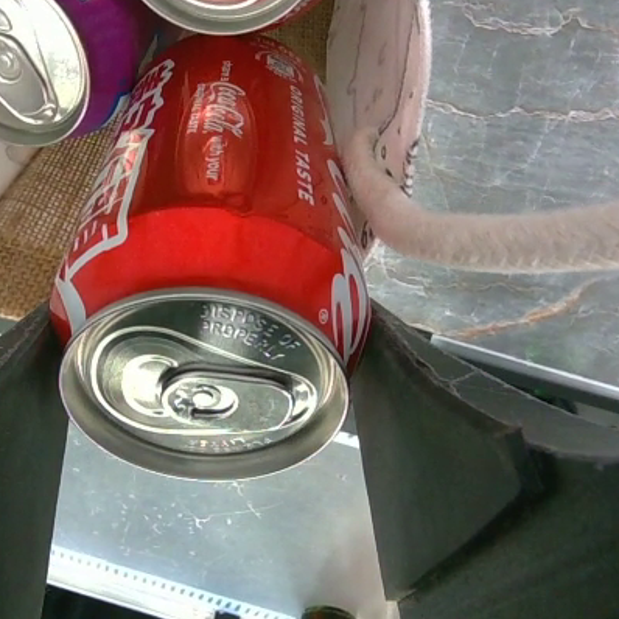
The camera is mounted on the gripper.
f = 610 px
The red beverage can seen at (x=210, y=305) is approximately 2.3 inches in width.
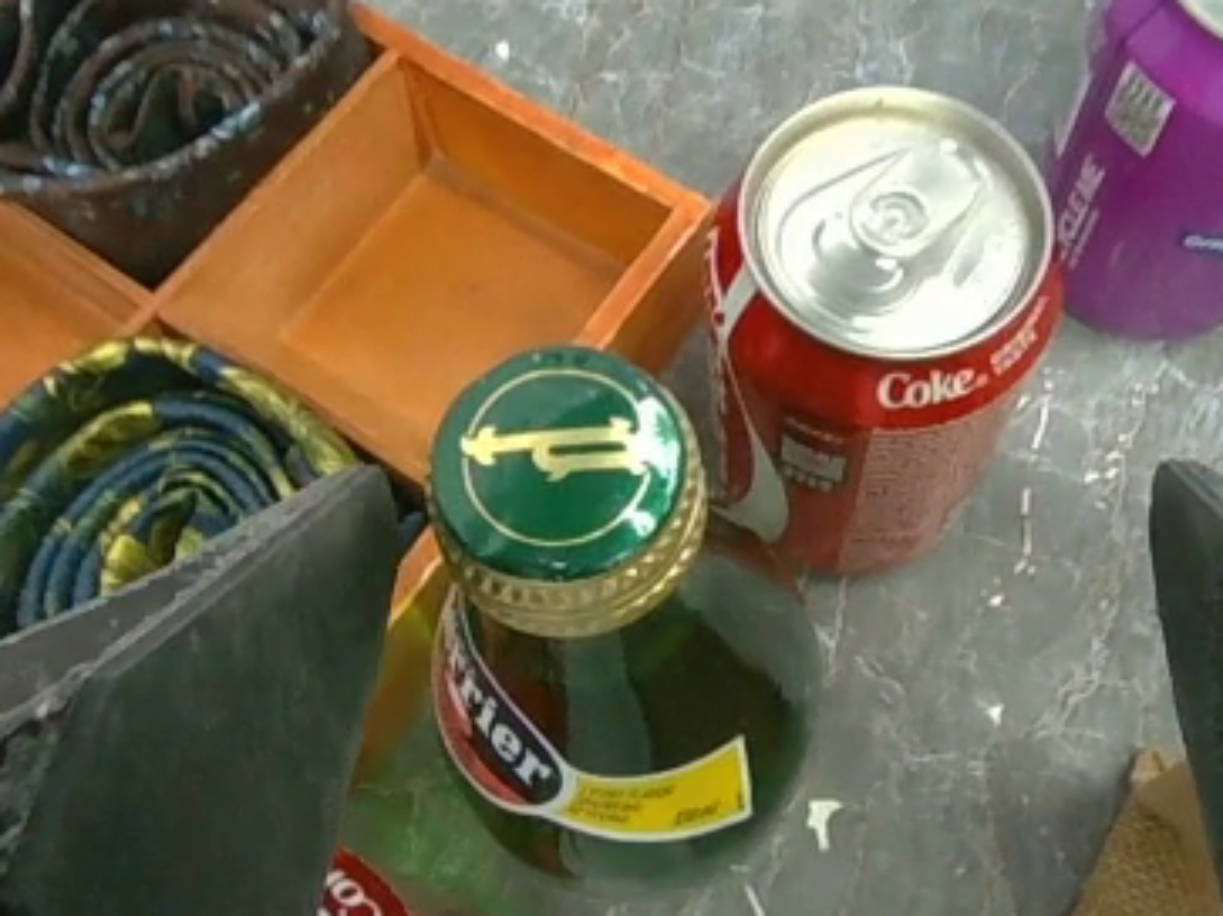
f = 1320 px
The red Coke can seen at (x=884, y=277) is approximately 2.3 inches in width.
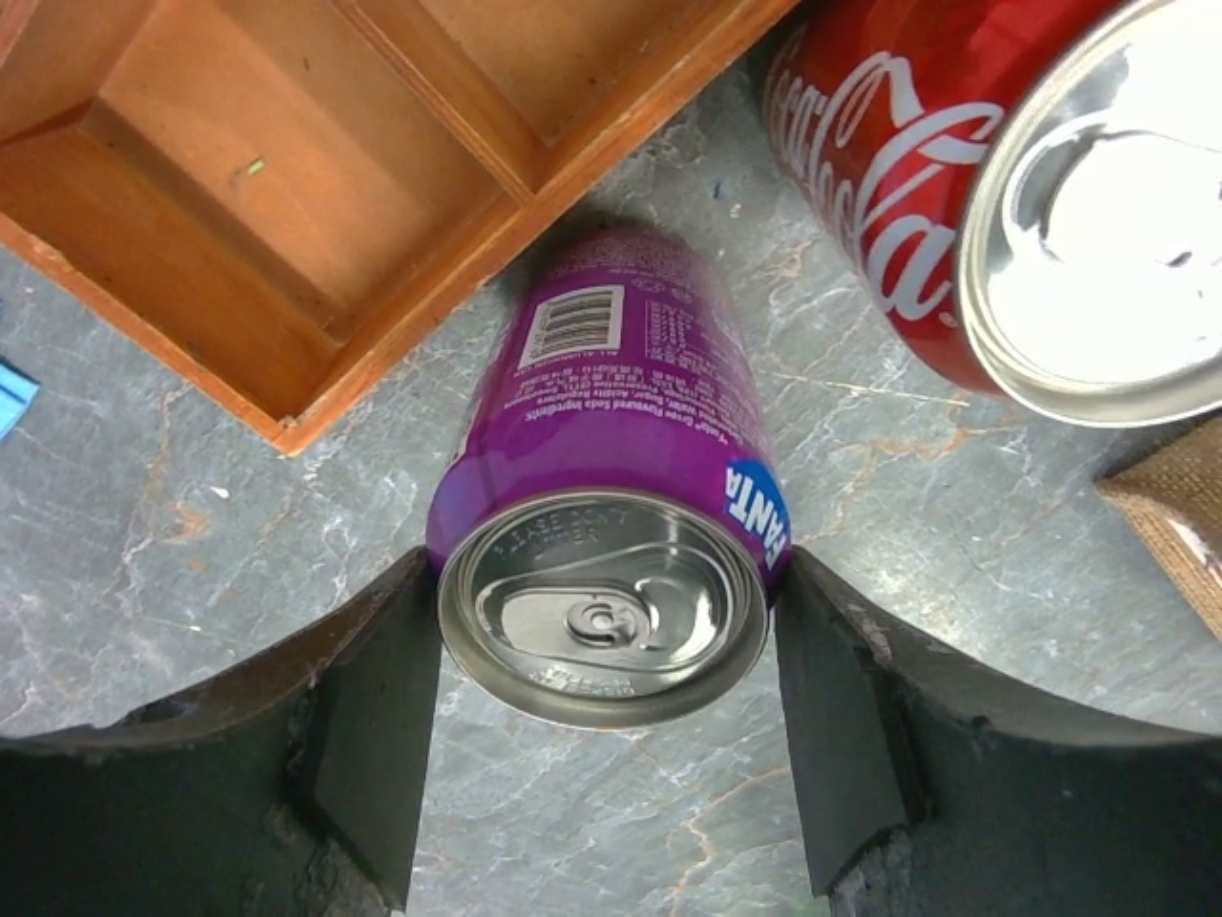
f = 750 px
The purple soda can seen at (x=608, y=516) is approximately 2.4 inches in width.
